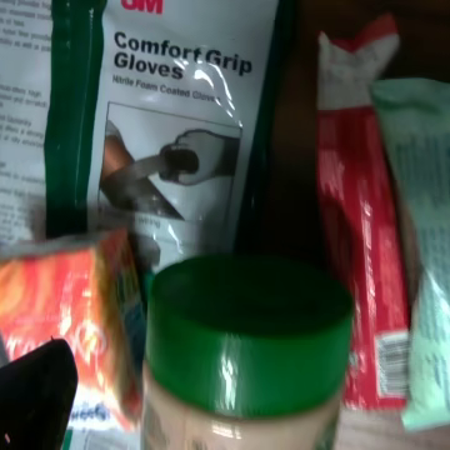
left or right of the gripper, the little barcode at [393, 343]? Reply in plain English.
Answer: Right for the little barcode at [393, 343].
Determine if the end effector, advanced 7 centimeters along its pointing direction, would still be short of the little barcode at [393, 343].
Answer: no
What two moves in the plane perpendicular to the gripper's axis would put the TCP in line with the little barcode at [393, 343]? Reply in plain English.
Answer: Shift 4.4 centimeters to the right and 2.8 centimeters down.
